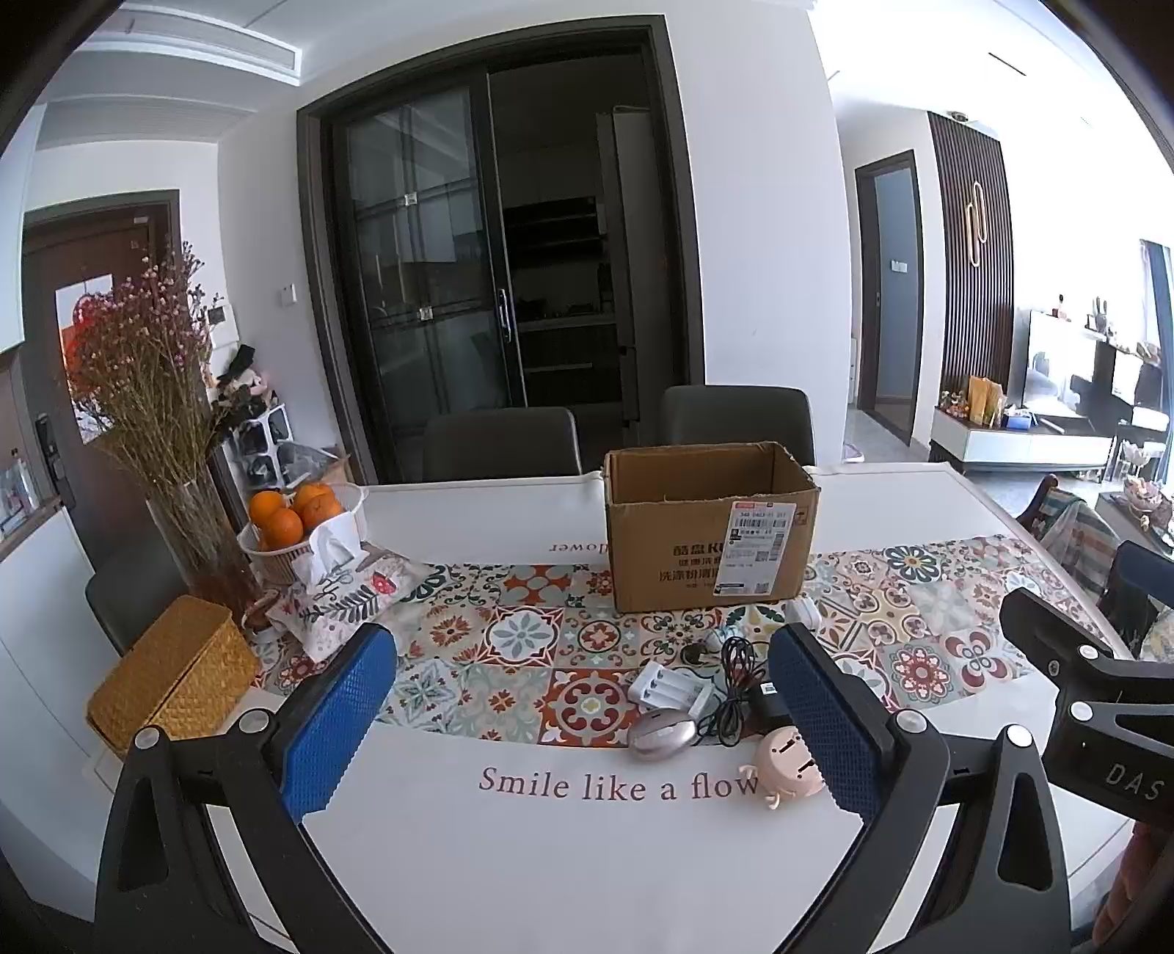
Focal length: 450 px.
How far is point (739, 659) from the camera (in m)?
0.439
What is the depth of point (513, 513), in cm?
79.1
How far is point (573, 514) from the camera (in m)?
0.764
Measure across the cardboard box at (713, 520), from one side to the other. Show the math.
True span ~ 20.4 cm
Edge pixels: (709, 444), (718, 606)
Apparent span = sqrt((718 - 709)**2 + (606 - 444)**2) = 162 px
